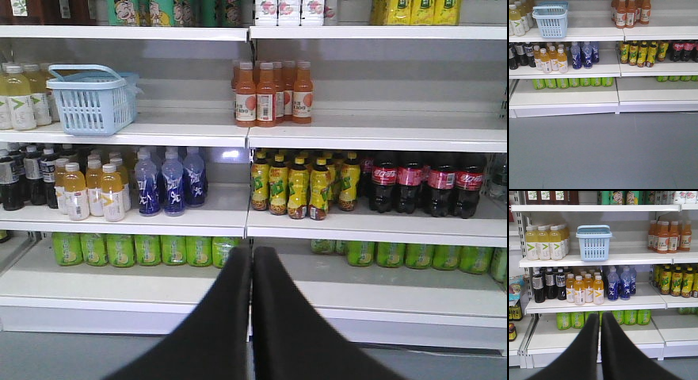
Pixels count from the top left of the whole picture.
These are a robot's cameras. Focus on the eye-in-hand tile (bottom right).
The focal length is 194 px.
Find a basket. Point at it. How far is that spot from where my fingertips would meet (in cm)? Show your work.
Where the fingertips would meet: pixel (600, 326), depth ≈ 12.0 cm
Basket: pixel (594, 244), depth ≈ 95.7 cm
Forward = object depth - fingertip depth = 95.7 - 12.0 = 83.7 cm
Right of the fingertips ≈ -2.9 cm
Down from the fingertips ≈ -19.6 cm
Distance = √(forward² + right² + down²) = √(83.7² + (-2.9)² + (-19.6)²) = 86.0 cm
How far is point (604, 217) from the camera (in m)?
1.393
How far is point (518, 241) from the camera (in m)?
1.310
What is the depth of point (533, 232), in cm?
100.3
